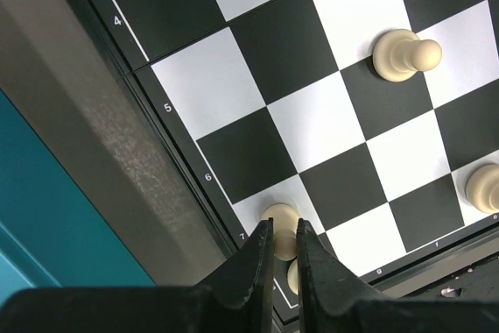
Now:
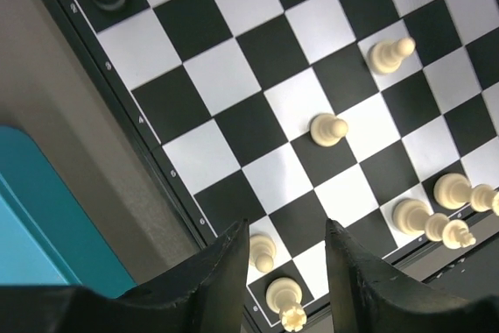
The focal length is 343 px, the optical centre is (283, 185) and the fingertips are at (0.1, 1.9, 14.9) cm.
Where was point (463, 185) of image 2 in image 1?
out of view
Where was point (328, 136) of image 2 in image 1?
[403, 66]
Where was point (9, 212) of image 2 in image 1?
out of view
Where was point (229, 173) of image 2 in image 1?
[249, 111]
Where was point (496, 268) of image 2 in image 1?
out of view
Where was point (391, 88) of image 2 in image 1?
out of view
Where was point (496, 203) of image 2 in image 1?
out of view
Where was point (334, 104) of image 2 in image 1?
[414, 14]
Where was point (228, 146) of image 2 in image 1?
[249, 71]
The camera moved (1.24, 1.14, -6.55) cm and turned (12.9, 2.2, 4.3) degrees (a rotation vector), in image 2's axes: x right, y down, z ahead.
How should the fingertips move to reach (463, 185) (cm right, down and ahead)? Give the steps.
Same point in image 1: out of view, so can't triangulate
Depth ≈ 23.2 cm
Right of the camera = (x − centre x) × depth ÷ focal length = (463 − 283) × 23.2 ÷ 343 = 12.2 cm
Down from the camera = (y − centre y) × depth ÷ focal length = (185 − 185) × 23.2 ÷ 343 = 0.0 cm
Offset = (right, down, depth) − fingertips = (12.2, 0.0, 23.2) − (0.1, 1.9, 14.9) = (12.1, -1.9, 8.3) cm
Between the fingers? no
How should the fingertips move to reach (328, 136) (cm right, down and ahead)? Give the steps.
Same point in image 1: (403, 66)
Lens distortion: small
Corrected for the turn = (403, 66) rotated by (-12.9, -2.2, -4.3) degrees = (377, 141)
Shift in x = 377 − 328 = 49 px
Pixels from centre = 377 − 283 = 94 px
Depth = (focal length × move right − pixels from centre × move ahead) ÷ shift = (343 × 1.24 − 94 × (-6.55)) ÷ 49 = (425.32 − (-615.7)) ÷ 49 = 1041.02 ÷ 49 = 21.2 cm
Right of the camera = (x − centre x) × depth ÷ focal length = (328 − 283) × 21.2 ÷ 343 = 2.8 cm
Down from the camera = (y − centre y) × depth ÷ focal length = (136 − 185) × 21.2 ÷ 343 = -3.0 cm
Offset = (right, down, depth) − fingertips = (2.8, -3.0, 21.2) − (0.1, 1.9, 14.9) = (2.7, -4.9, 6.3) cm
Between the fingers? no
